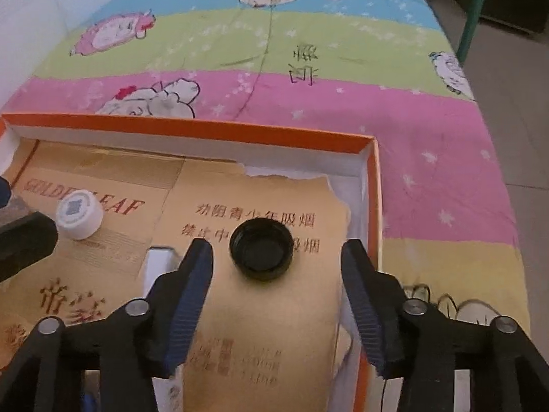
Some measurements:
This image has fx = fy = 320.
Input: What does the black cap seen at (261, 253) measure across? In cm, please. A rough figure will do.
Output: Around 3 centimetres
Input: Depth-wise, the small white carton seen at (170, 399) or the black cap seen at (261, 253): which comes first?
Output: The small white carton
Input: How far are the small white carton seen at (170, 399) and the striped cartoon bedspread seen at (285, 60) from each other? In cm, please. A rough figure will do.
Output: Around 25 centimetres
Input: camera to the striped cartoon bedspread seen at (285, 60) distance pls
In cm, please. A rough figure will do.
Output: Around 26 centimetres
